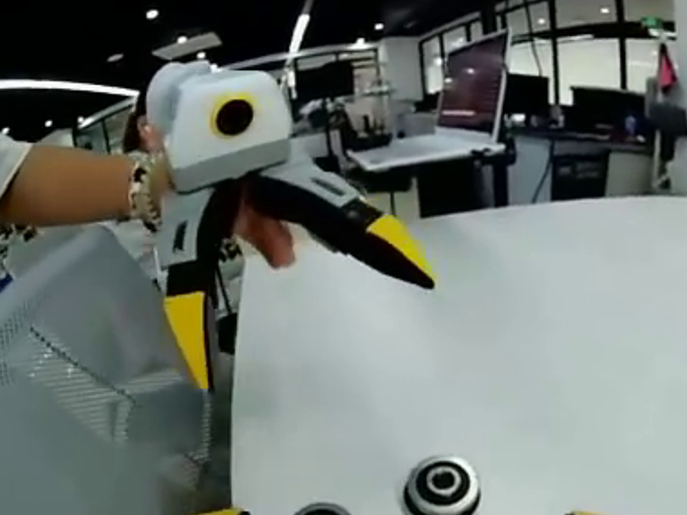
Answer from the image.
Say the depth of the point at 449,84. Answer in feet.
The depth is 2.8 ft.
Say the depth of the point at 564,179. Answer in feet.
The depth is 6.1 ft.
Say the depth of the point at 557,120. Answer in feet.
The depth is 7.6 ft.
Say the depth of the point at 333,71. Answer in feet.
The depth is 10.9 ft.
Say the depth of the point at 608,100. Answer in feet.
The depth is 7.1 ft.
